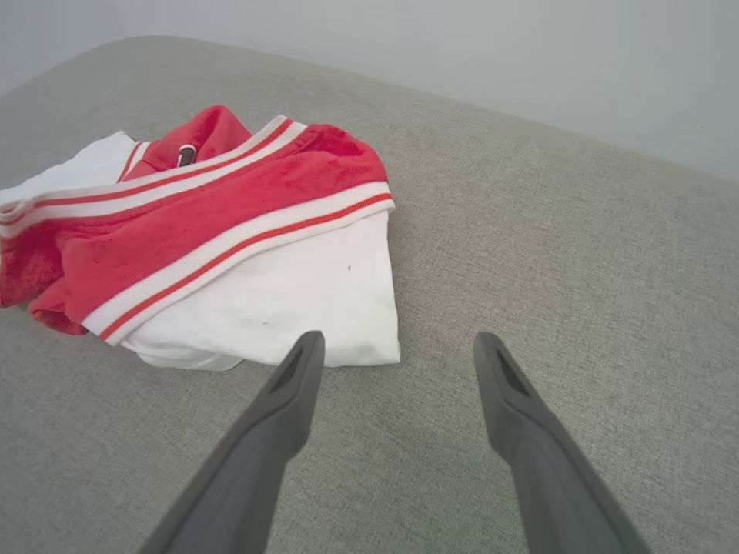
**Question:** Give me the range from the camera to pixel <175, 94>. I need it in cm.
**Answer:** About 40.6 centimeters.

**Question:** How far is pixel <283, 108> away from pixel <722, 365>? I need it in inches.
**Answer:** About 15.2 inches.

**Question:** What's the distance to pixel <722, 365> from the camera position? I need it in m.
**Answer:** About 0.184 meters.

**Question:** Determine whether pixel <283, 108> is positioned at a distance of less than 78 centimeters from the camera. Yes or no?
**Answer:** Yes.

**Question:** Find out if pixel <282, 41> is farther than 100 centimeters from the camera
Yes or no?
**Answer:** No.

